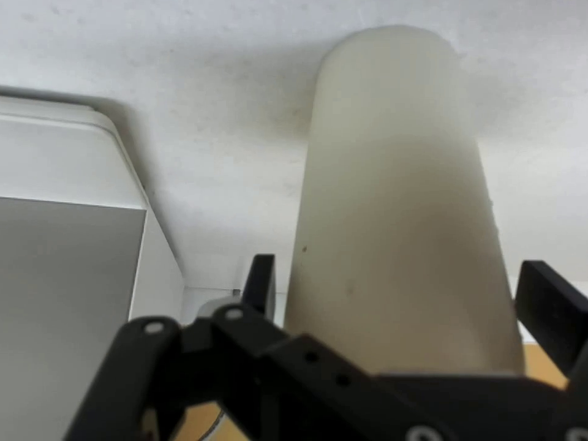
<question>Measure the coffee maker at pixel x=24, y=245 to point x=3, y=351, straight line. Reply in plain English.</question>
<answer>My estimate is 0.061 m.</answer>
<question>Measure the upright white cup at pixel x=397, y=203 to point x=376, y=217, straight line. Reply in plain English.</question>
<answer>My estimate is 0.008 m.</answer>
<question>Measure the white kitchen countertop at pixel x=195, y=73 to point x=34, y=167, straight line. Reply in plain English.</question>
<answer>My estimate is 0.111 m.</answer>
<question>Measure point x=228, y=86 to point x=394, y=399, straight line. Reply in plain English.</question>
<answer>My estimate is 0.164 m.</answer>
<question>Measure point x=155, y=268 to point x=465, y=414, straight line. Reply in plain English.</question>
<answer>My estimate is 0.287 m.</answer>
<question>In this picture, how far from the camera is the upright white cup at pixel x=397, y=203? Reply in plain English.</question>
<answer>Maybe 0.135 m.</answer>
<question>Which lies at a shorter distance from the camera: point x=34, y=167 or the white kitchen countertop at pixel x=195, y=73? Reply in plain English.</question>
<answer>The closer one is the white kitchen countertop at pixel x=195, y=73.</answer>
